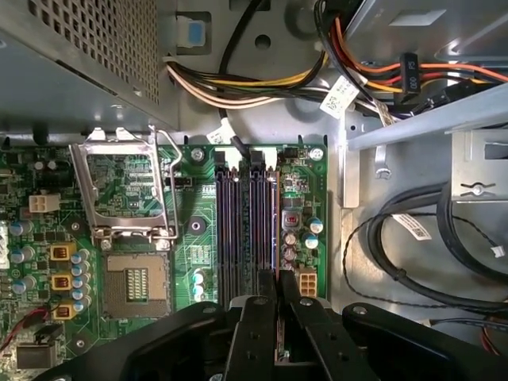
camera depth of the open processor socket ... 19 cm
lens-to-green motherboard distance ... 19 cm
the open processor socket width (real) ... 4 cm
